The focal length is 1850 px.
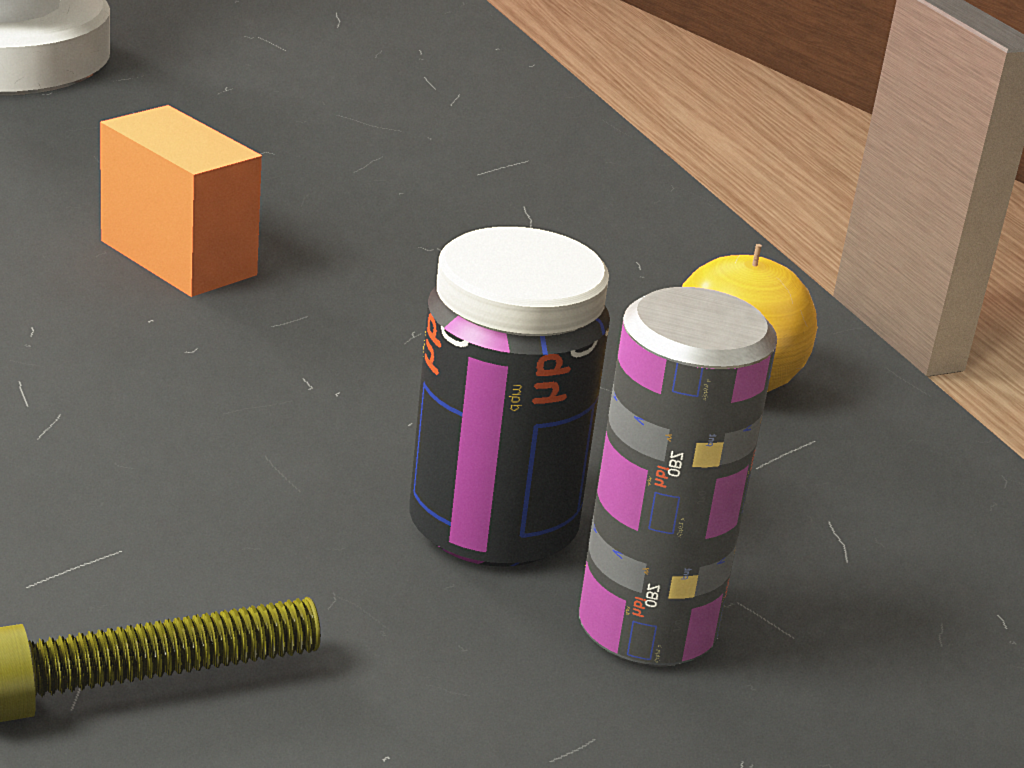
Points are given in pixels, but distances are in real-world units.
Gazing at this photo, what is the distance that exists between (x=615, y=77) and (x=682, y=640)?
3279 mm

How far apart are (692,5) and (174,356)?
3.449m

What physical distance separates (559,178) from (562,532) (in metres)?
0.377

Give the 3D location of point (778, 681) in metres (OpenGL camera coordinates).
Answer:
(0.098, -0.109, -0.678)

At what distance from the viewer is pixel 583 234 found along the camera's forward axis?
3.258 feet

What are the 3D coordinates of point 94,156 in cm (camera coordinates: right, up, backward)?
(-22.9, 12.5, -101.4)

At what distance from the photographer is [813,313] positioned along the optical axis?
0.841m

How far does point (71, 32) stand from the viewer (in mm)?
1081

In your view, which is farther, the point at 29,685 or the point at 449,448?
the point at 449,448

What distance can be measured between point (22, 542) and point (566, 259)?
233 millimetres

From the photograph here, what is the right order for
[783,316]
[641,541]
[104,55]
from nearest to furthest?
[641,541] < [783,316] < [104,55]

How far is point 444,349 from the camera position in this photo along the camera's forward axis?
0.681m

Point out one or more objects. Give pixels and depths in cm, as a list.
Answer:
- block (180,199): 86.8 cm
- jar (508,394): 67.6 cm

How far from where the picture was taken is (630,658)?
26.50 inches

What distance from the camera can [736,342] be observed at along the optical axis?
618mm

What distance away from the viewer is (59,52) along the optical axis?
3.531ft

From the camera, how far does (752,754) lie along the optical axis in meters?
0.642

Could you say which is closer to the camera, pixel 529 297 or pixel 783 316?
pixel 529 297
